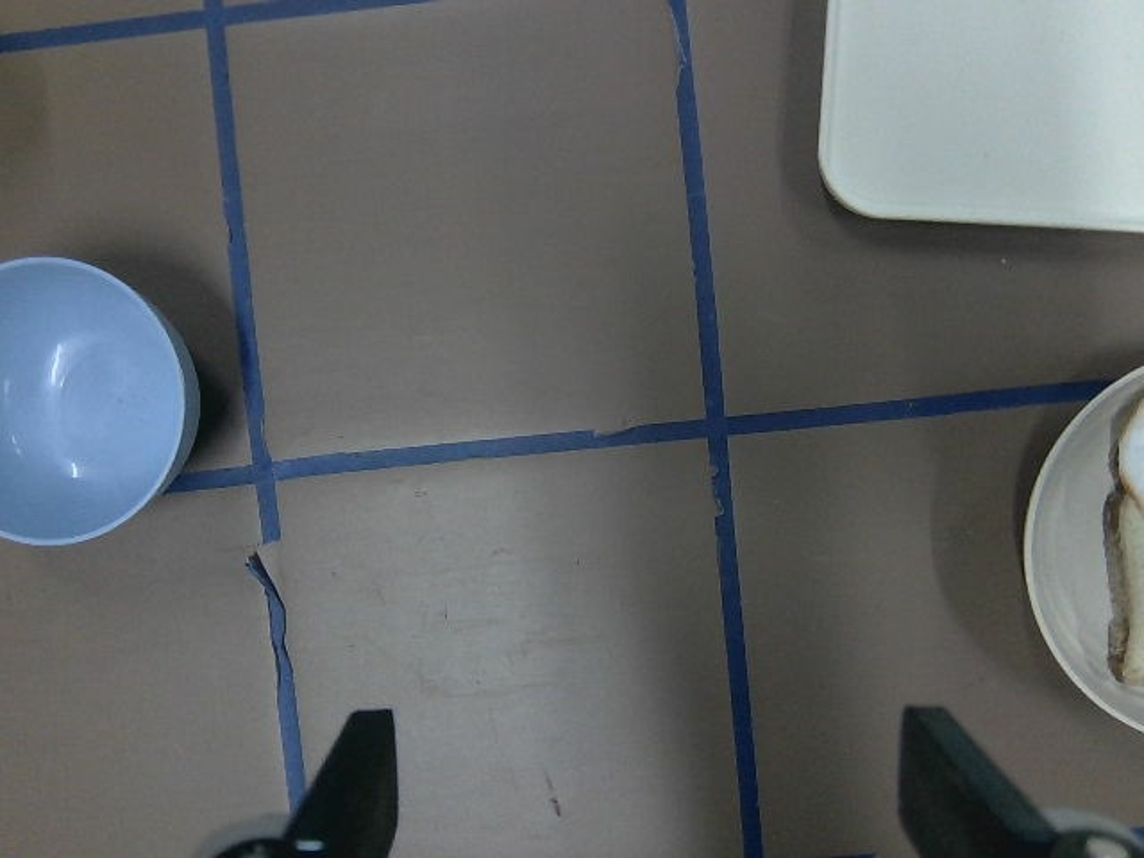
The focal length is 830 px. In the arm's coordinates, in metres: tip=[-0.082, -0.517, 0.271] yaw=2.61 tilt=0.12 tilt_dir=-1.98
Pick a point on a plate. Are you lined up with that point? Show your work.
Plate: at (1066, 567)
Going straight down, the gripper lands at: (613, 545)
Gap right in the image ≈ 0.231 m
Gap up in the image ≈ -0.015 m
Image right, in the arm's axes = (cos(yaw), sin(yaw)) = (cos(2.61), sin(2.61)) = (-0.862, 0.507)
Image up, in the arm's axes = (-sin(yaw), cos(yaw)) = (-0.507, -0.862)
Move = gap right × image right + gap up × image up = 0.231 × (-0.862, 0.507) + (-0.015) × (-0.507, -0.862) = (-0.192, 0.130) m
Goal = tip + move = (-0.082, -0.517) + (-0.192, 0.130) = (-0.274, -0.387) m
Distance to move = √((-0.192)² + 0.130²) = 0.232 m
Lined up (within 0.02 m)? 0.232 ≥ 0.02, so no
